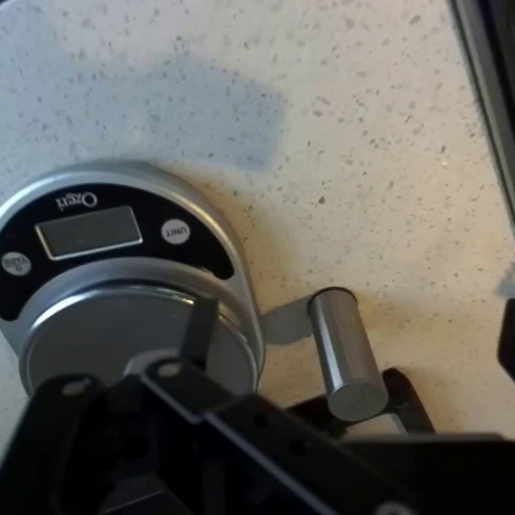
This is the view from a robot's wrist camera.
Would the silver cylinder located at (357, 394) have to move leftward in the picture to reach its centre?
Yes
Which side of centre would the kitchen scale located at (109, 245) appear on in a copy of this photo wrongly mirrored left-to-right twice, left or right?
Left
